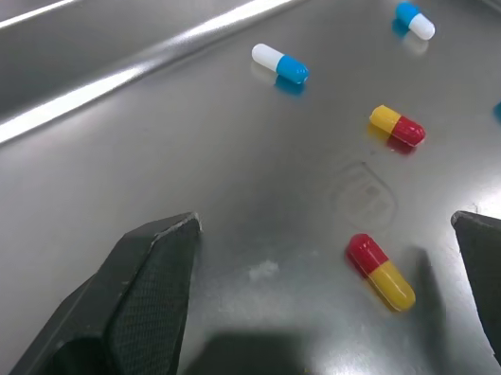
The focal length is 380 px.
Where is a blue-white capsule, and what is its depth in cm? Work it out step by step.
Pixel: (406, 12)
Edge pixels: (398, 5), (433, 34)
Size in pixels = √((433 − 398)² + (34 − 5)²) = 45 px
Actual size ≈ 2.0 cm
Depth = focal length × actual size / size in pixels = 380 × 2.0 / 45 = 16.9 cm
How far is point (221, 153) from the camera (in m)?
0.12
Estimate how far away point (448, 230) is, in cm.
11.0
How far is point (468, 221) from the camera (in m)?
0.10
